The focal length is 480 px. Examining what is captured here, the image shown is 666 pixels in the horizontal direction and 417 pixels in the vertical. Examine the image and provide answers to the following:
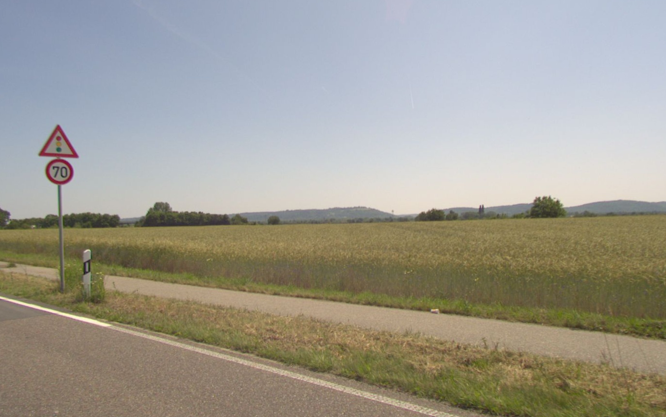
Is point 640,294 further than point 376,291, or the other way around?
point 376,291

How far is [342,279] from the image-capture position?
13.9 m

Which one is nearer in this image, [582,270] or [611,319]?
[611,319]

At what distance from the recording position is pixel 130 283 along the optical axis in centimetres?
1623

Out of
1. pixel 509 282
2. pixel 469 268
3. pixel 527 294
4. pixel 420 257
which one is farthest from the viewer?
pixel 420 257

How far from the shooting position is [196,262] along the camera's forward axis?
18275 millimetres

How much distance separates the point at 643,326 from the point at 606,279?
2249 mm

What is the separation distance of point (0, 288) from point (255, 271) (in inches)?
287

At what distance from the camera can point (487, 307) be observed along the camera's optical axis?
10579 mm

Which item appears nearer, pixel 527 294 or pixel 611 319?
pixel 611 319

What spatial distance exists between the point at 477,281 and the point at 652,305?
3.52 meters

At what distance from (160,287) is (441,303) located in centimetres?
886

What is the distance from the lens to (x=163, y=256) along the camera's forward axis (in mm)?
19690

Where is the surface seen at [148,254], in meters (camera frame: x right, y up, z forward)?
(-7.95, -1.93, 20.45)

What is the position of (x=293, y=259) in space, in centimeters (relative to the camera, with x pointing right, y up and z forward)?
(-130, -160, 1562)

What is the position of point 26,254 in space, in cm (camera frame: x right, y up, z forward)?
(-1838, -270, 2819)

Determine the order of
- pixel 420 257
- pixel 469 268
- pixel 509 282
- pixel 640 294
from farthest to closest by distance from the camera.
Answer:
pixel 420 257
pixel 469 268
pixel 509 282
pixel 640 294

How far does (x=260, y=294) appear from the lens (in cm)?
1349

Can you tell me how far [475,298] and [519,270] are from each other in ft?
4.17

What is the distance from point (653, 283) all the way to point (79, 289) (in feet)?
38.5

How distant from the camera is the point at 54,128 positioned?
1081 cm

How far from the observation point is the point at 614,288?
10.1 metres

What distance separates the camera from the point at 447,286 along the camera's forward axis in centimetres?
1271
